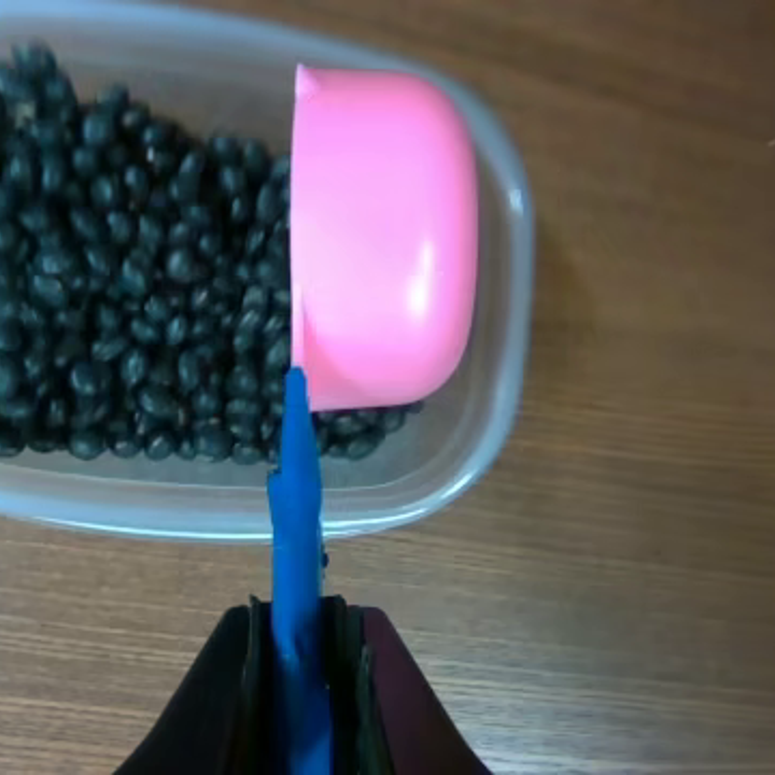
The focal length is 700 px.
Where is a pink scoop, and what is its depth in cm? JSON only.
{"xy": [386, 196], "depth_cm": 12.7}
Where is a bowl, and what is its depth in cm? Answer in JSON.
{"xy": [209, 63], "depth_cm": 16.4}
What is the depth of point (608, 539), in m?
0.266
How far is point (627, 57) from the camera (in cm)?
26.7
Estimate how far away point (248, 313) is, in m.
0.186
